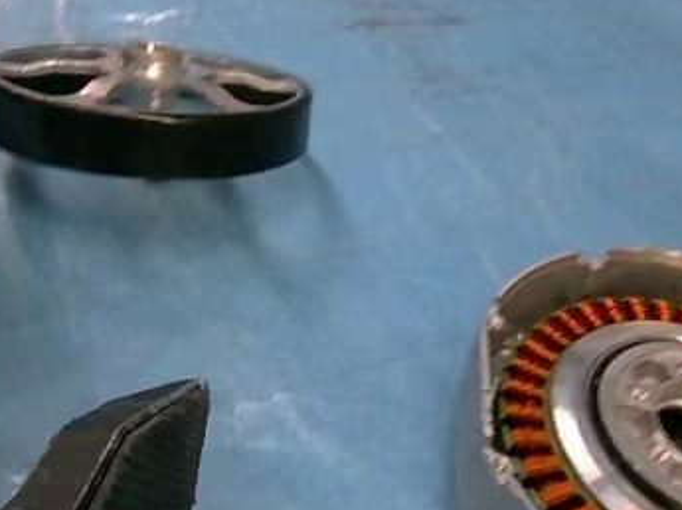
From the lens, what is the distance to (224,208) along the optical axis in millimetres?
237

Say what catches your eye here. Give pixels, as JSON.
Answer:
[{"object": "spoked rotor", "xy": [145, 105]}]

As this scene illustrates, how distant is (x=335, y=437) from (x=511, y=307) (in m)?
0.050

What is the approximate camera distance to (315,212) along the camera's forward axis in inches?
9.57

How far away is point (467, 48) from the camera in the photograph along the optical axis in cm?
34.9

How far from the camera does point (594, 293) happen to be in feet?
0.566

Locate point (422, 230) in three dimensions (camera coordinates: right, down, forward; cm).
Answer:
(2.5, -0.7, 24.4)

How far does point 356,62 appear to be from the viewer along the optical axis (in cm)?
32.2

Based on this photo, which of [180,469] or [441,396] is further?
[441,396]

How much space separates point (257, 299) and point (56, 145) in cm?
6.5

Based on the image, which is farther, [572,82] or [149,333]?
[572,82]

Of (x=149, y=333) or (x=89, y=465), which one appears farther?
(x=149, y=333)

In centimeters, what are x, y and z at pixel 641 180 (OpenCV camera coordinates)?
(11.2, -2.7, 28.9)

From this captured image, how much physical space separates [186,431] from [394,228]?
0.155 m

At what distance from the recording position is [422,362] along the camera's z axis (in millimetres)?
200

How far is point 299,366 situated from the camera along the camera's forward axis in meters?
0.192

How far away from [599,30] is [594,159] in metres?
0.122

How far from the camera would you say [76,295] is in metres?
0.200
